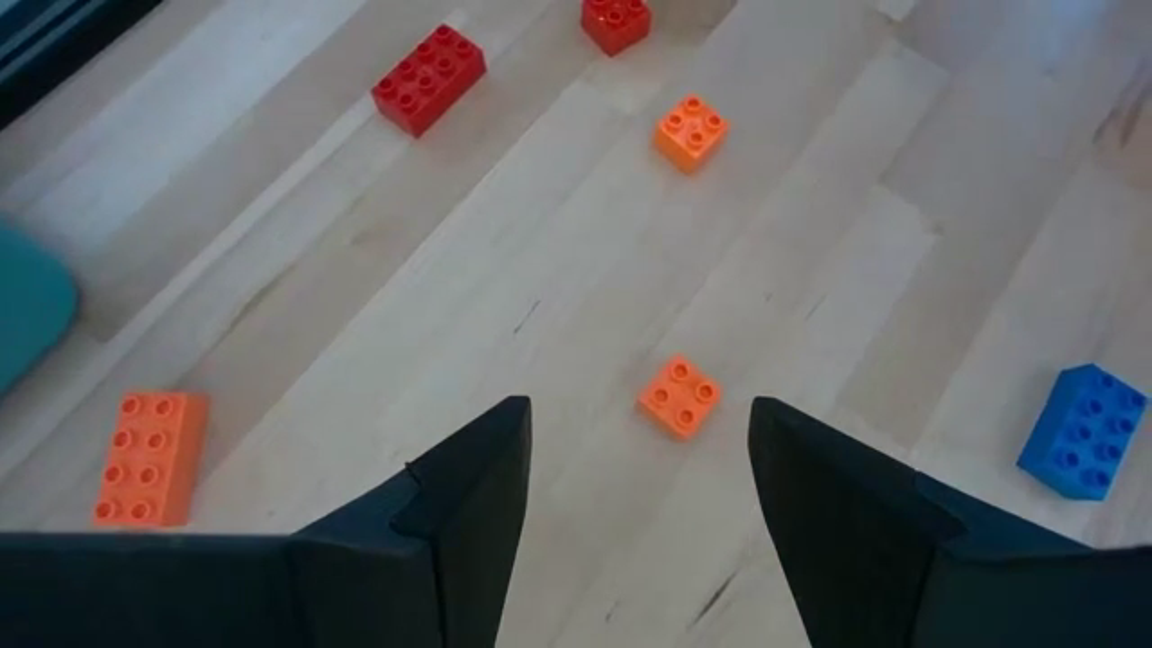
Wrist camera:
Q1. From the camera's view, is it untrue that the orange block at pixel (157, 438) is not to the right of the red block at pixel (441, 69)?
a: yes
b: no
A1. b: no

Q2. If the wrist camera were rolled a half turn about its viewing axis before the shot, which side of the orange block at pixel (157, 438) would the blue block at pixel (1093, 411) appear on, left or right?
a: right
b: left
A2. b: left

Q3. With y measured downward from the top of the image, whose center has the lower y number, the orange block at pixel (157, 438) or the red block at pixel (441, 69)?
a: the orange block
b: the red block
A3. b: the red block

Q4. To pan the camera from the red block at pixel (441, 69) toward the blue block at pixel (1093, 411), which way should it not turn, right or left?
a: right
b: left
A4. b: left

